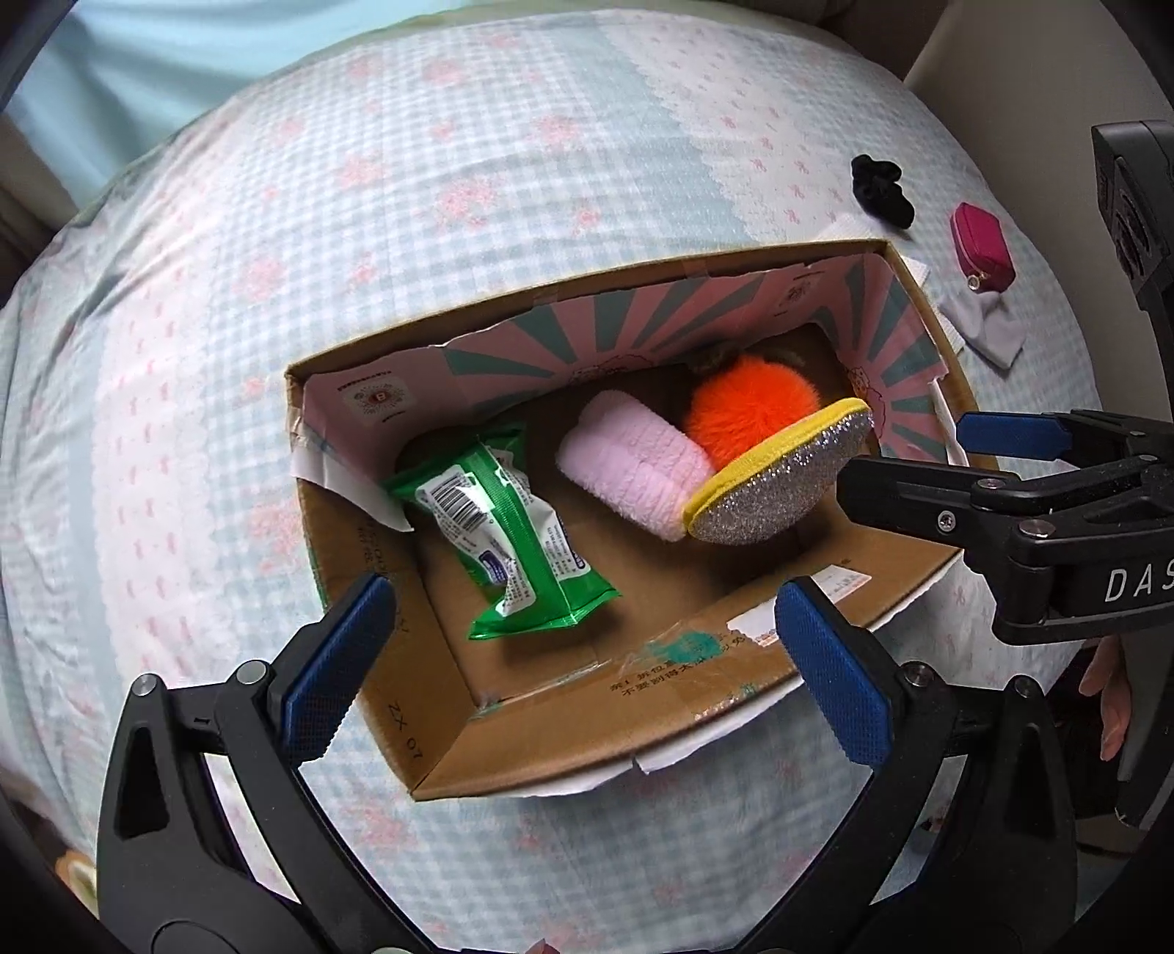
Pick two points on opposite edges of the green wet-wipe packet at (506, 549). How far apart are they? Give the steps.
True span ≈ 9.6 cm
Edges: (453, 455), (551, 629)
Span in the image = √((551 − 453)² + (629 − 455)²) = 200 px
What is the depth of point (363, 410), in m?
0.192
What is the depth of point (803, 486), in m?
0.192
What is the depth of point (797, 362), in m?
0.273
